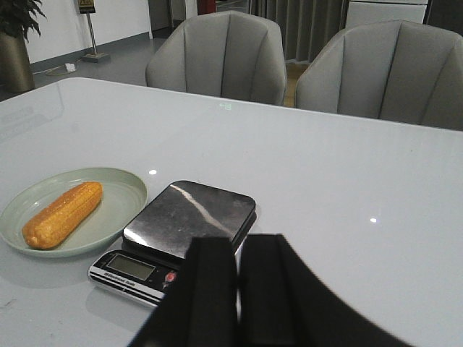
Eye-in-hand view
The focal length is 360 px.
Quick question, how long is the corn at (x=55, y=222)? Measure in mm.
around 125 millimetres

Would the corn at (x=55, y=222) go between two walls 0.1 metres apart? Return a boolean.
True

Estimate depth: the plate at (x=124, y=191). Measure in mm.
It's 566 millimetres away.

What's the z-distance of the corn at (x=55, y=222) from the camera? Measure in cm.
Roughly 45.6 centimetres.

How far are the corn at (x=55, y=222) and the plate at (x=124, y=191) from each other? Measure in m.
It's about 0.127 metres.

